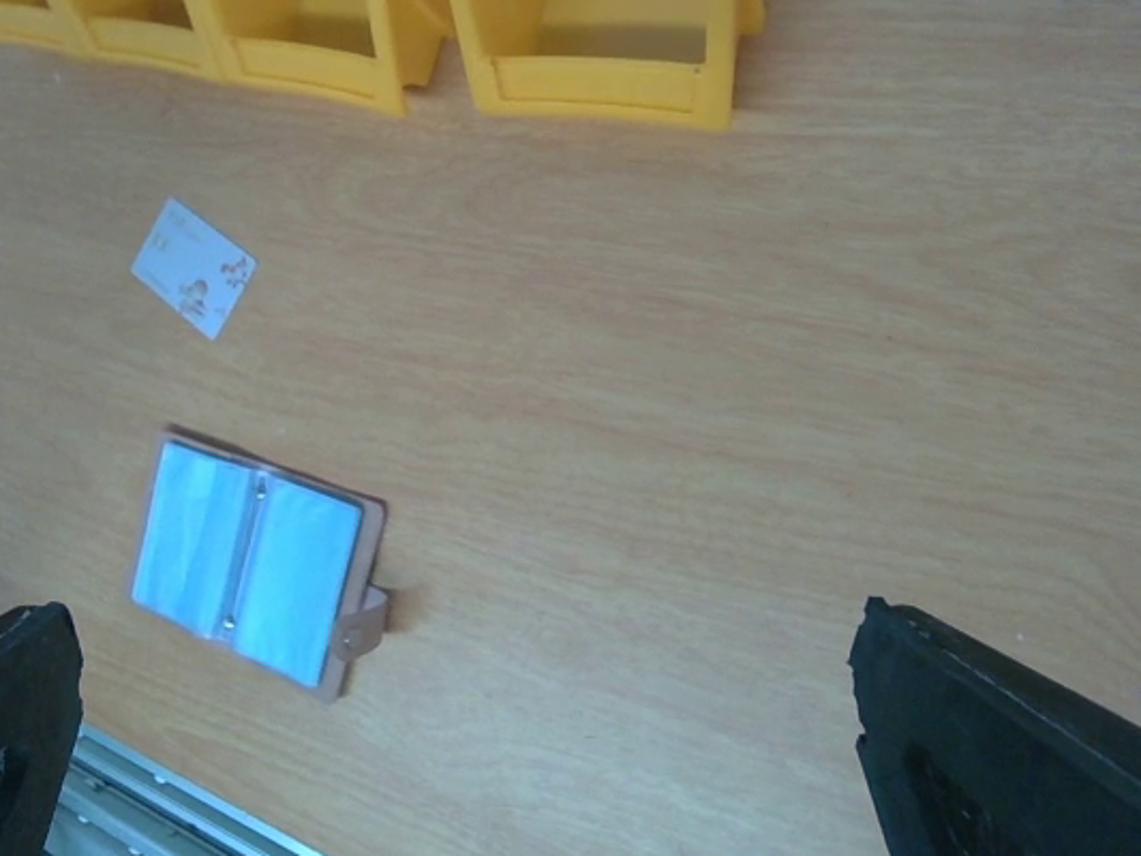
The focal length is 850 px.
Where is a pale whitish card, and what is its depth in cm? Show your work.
Location: (200, 272)
Endpoints: (167, 302), (219, 233)
Span in the image = √((219 − 167)² + (302 − 233)²) = 86 px
Actual span ≈ 5.3 cm
Depth = focal length × actual span / span in the image = 850 × 5.3 / 86 = 52.4 cm
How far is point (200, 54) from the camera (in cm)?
46.9
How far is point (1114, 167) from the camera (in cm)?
31.2
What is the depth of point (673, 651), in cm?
36.0
